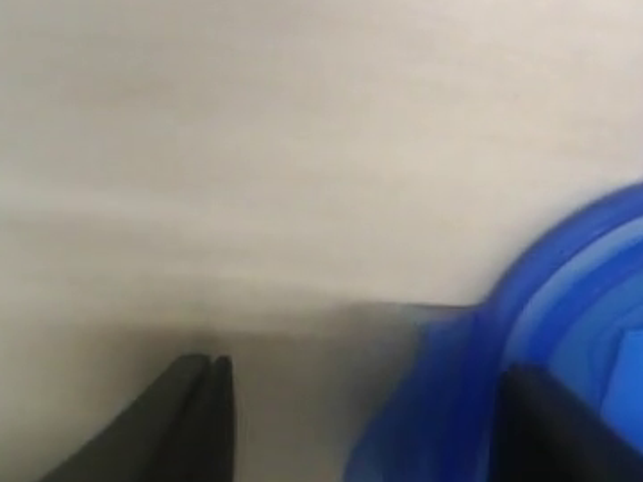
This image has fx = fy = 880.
### Point (181, 397) and point (429, 359): which one is nearer to the camera?
A. point (429, 359)
B. point (181, 397)
B

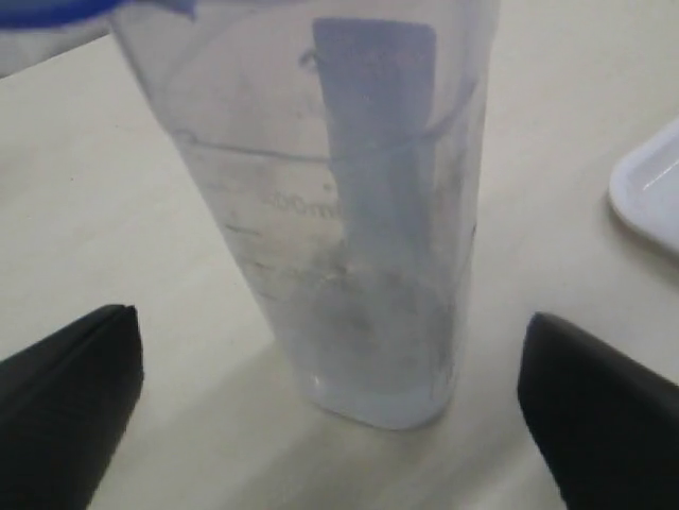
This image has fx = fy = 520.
### Point (545, 181) and point (530, 88): which one is nearer to the camera?
A. point (530, 88)
B. point (545, 181)
B

